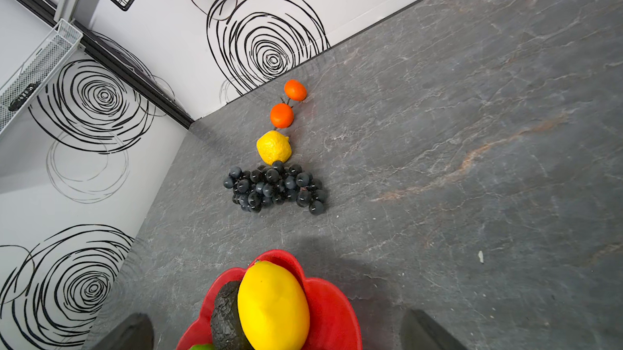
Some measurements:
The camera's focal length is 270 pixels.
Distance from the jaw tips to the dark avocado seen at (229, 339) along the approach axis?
approx. 11.1 cm
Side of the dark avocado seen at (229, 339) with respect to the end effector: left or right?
left
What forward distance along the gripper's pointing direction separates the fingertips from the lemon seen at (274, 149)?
approx. 33.1 cm
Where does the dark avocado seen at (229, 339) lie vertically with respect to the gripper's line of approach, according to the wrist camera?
17.9 cm down
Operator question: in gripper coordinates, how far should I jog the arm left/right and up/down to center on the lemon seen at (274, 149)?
0.6 cm to the left; 7.0 cm down
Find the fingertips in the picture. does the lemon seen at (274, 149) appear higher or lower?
higher
